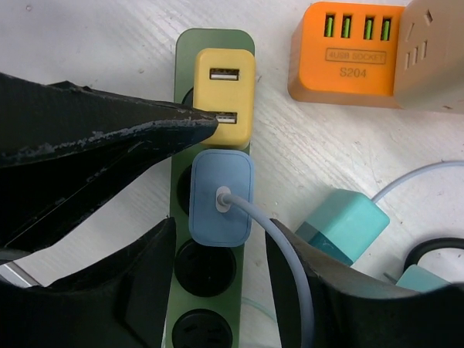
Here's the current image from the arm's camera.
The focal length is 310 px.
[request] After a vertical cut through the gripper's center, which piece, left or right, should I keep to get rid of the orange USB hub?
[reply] left
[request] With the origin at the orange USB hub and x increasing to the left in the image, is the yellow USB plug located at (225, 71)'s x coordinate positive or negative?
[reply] positive
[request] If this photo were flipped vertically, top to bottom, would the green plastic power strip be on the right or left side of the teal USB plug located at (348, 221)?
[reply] left
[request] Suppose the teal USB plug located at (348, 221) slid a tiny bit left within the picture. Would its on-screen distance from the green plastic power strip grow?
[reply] no
